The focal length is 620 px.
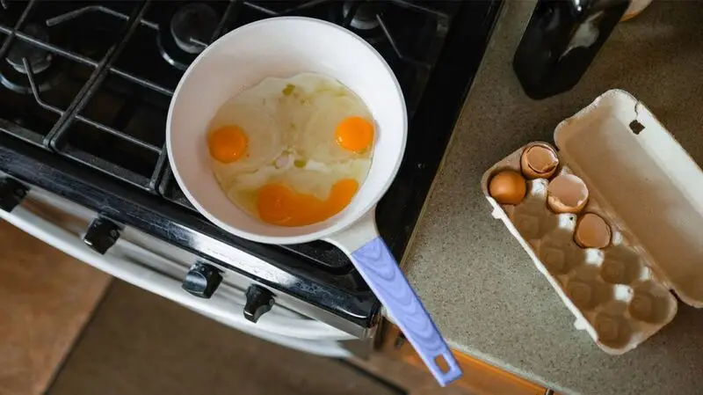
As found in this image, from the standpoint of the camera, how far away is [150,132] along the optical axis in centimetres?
74

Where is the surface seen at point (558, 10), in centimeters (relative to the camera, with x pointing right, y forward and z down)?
(19, 58, -18)

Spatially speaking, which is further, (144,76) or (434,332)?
(144,76)

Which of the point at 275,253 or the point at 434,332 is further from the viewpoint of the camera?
the point at 275,253

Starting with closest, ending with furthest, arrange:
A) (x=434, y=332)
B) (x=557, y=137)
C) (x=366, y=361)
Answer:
(x=434, y=332), (x=557, y=137), (x=366, y=361)

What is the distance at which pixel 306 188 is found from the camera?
0.67 m

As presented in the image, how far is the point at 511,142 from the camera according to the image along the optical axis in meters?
0.70

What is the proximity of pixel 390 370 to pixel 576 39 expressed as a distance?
0.95 meters

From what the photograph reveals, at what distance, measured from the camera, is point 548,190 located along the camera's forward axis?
0.64 m

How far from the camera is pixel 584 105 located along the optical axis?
0.71 m

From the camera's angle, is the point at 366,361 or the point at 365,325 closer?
the point at 365,325

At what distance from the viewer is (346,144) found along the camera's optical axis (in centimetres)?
68

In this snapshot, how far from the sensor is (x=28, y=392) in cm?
140

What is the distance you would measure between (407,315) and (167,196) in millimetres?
291

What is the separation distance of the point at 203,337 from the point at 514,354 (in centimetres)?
97

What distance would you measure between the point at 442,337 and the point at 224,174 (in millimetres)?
294

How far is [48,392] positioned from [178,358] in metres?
0.30

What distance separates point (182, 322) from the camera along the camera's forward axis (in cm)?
145

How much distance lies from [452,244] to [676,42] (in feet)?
1.20

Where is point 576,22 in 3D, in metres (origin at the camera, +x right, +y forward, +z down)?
(0.21, 0.58, -0.16)

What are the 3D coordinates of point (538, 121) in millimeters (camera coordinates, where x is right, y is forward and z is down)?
(211, 700, -85)

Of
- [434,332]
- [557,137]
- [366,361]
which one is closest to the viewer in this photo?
[434,332]

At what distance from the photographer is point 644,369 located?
621 millimetres
